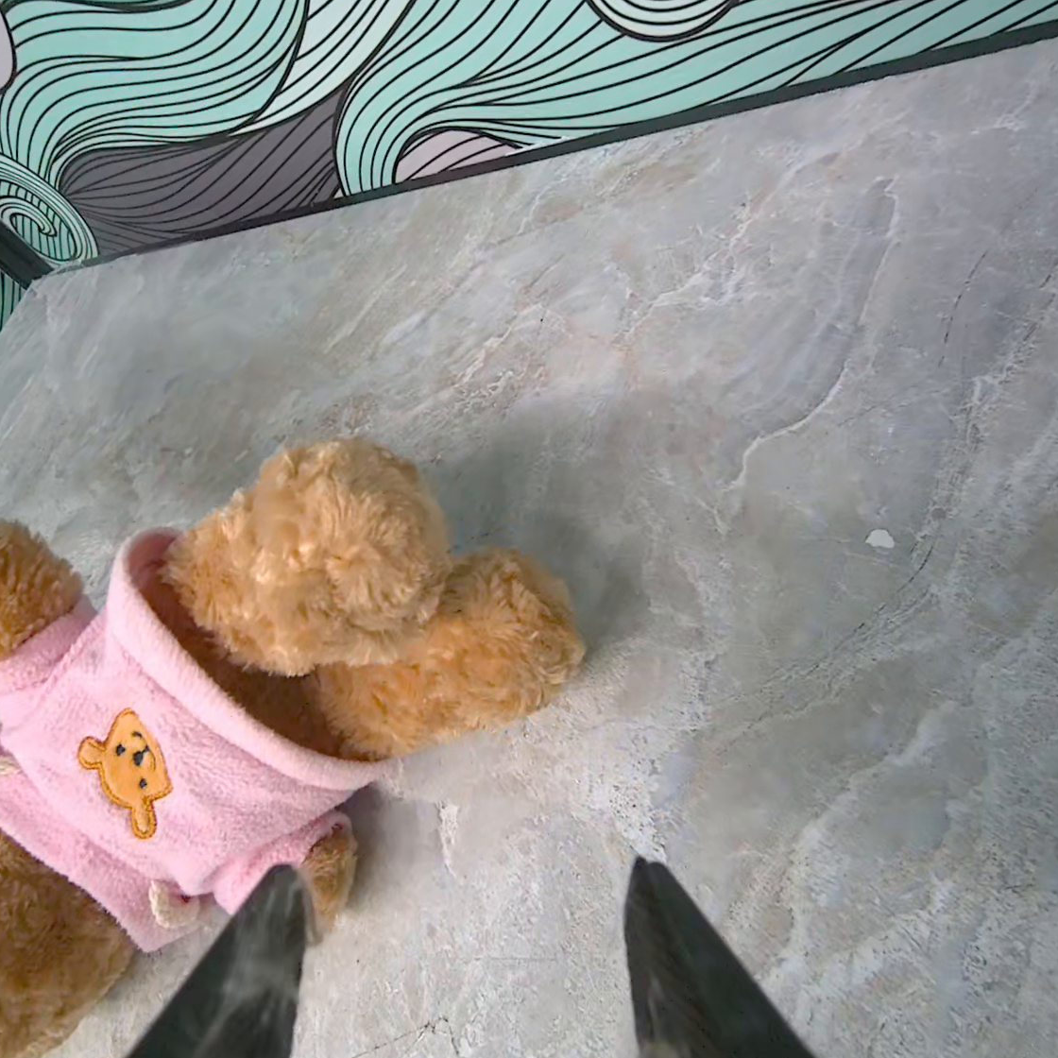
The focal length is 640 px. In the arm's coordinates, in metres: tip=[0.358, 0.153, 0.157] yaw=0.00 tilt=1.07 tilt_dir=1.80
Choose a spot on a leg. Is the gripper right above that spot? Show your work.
Leg: at (501, 651)
Where the gripper would land: (634, 930)
Error right in the picture ≈ -0.019 m
Error up in the picture ≈ 0.071 m
Picture right, in the arm's axes = (cos(yaw), sin(yaw)) = (cos(0.00), sin(0.00)) = (1.000, 0.000)
Picture up, in the arm's axes = (-sin(yaw), cos(yaw)) = (0.000, 1.000)
Move = error right × picture right + error up × picture up = -0.019 × (1.000, 0.000) + 0.071 × (0.000, 1.000) = (-0.019, 0.071) m
Goal = tip + move = (0.358, 0.153) + (-0.019, 0.071) = (0.339, 0.224) m
Length of the move = √((-0.019)² + 0.071²) = 0.073 m
Lined up (within 0.02 m)? 0.073 ≥ 0.02, so no
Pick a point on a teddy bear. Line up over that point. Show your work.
Teddy bear: at (293, 647)
Where the gripper would land: (634, 930)
Error right in the picture ≈ -0.073 m
Error up in the picture ≈ 0.068 m
Picture right, in the arm's axes = (cos(yaw), sin(yaw)) = (cos(0.00), sin(0.00)) = (1.000, 0.000)
Picture up, in the arm's axes = (-sin(yaw), cos(yaw)) = (0.000, 1.000)
Move = error right × picture right + error up × picture up = -0.073 × (1.000, 0.000) + 0.068 × (0.000, 1.000) = (-0.073, 0.068) m
Goal = tip + move = (0.358, 0.153) + (-0.073, 0.068) = (0.285, 0.221) m
Length of the move = √((-0.073)² + 0.068²) = 0.100 m
Lined up before moving (within 0.02 m)? 0.100 ≥ 0.02, so no
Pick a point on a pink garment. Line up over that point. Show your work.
Pink garment: at (104, 682)
Where the gripper would land: (634, 930)
Error right in the picture ≈ -0.146 m
Error up in the picture ≈ 0.067 m
Picture right, in the arm's axes = (cos(yaw), sin(yaw)) = (cos(0.00), sin(0.00)) = (1.000, 0.000)
Picture up, in the arm's axes = (-sin(yaw), cos(yaw)) = (0.000, 1.000)
Move = error right × picture right + error up × picture up = -0.146 × (1.000, 0.000) + 0.067 × (0.000, 1.000) = (-0.146, 0.067) m
Goal = tip + move = (0.358, 0.153) + (-0.146, 0.067) = (0.212, 0.220) m
Length of the move = √((-0.146)² + 0.067²) = 0.161 m
Lined up before moving (within 0.02 m)? 0.161 ≥ 0.02, so no
